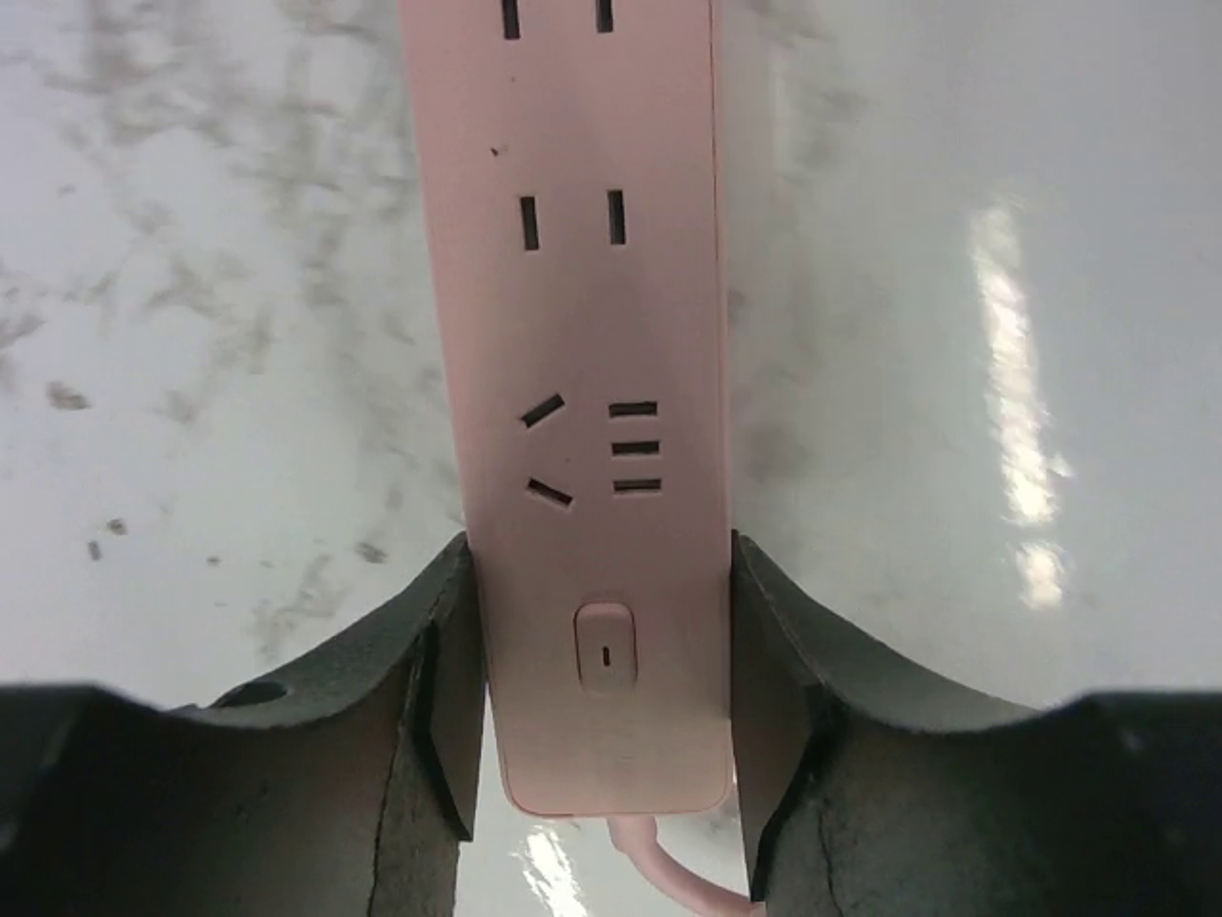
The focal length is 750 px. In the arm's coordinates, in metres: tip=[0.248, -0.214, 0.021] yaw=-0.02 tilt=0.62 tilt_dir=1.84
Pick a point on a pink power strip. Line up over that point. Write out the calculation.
Pink power strip: at (566, 113)
Going straight down, the gripper lands at: (613, 554)
Error right in the picture ≈ -0.002 m
Error up in the picture ≈ 0.077 m
Picture right, in the arm's axes = (cos(yaw), sin(yaw)) = (cos(-0.02), sin(-0.02)) = (1.000, -0.020)
Picture up, in the arm's axes = (-sin(yaw), cos(yaw)) = (0.020, 1.000)
Move = error right × picture right + error up × picture up = -0.002 × (1.000, -0.020) + 0.077 × (0.020, 1.000) = (0.000, 0.077) m
Goal = tip + move = (0.248, -0.214) + (0.000, 0.077) = (0.248, -0.137) m
Length of the move = √(0.000² + 0.077²) = 0.077 m
Already lined up (within 0.02 m)? 0.077 ≥ 0.02, so no
